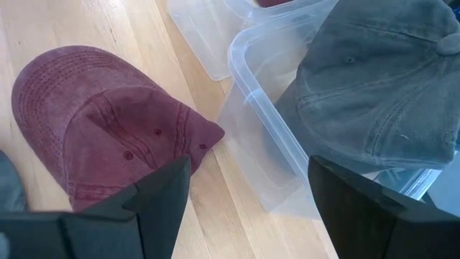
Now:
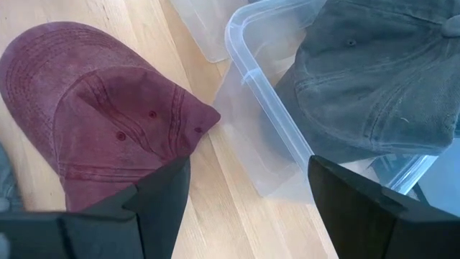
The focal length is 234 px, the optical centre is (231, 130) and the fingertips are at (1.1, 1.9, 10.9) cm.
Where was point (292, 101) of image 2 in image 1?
[294, 117]
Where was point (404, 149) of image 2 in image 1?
[407, 164]
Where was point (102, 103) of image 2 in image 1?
[110, 123]
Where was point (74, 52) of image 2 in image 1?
[83, 75]
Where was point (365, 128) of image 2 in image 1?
[367, 144]
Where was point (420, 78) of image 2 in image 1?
[418, 96]
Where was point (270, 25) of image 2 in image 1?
[272, 43]
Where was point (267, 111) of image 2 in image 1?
[268, 127]
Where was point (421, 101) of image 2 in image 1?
[420, 118]
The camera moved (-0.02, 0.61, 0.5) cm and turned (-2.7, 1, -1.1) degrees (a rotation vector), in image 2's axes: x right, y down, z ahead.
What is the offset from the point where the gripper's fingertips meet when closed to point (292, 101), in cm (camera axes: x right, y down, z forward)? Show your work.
Match in image 1: (294, 117)
Lens distortion: small
Corrected for the turn = (294, 117) rotated by (2.7, -1, 1.1) degrees = (290, 107)
Shift in y = 107 - 101 = 6 px, too small to triangulate
Depth ≈ 24.5 cm
Right of the camera = (x - centre x) · depth / focal length = (292 - 231) · 24.5 / 234 = 6.4 cm
Down from the camera = (y - centre y) · depth / focal length = (101 - 130) · 24.5 / 234 = -3.0 cm
Offset = (right, down, depth) - fingertips = (6.4, -3.0, 24.5) - (1.1, 1.9, 10.9) = (5.3, -4.9, 13.6) cm
Between the fingers? no
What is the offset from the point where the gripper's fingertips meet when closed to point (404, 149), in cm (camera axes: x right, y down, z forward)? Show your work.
Match in image 1: (407, 164)
Lens distortion: small
Corrected for the turn = (407, 164) rotated by (2.7, -1, 1.1) degrees = (399, 156)
Shift in y = 156 - 149 = 7 px, too small to triangulate
Depth ≈ 17.0 cm
Right of the camera = (x - centre x) · depth / focal length = (404 - 231) · 17.0 / 234 = 12.6 cm
Down from the camera = (y - centre y) · depth / focal length = (149 - 130) · 17.0 / 234 = 1.4 cm
Offset = (right, down, depth) - fingertips = (12.6, 1.4, 17.0) - (1.1, 1.9, 10.9) = (11.5, -0.5, 6.1) cm
Between the fingers? no
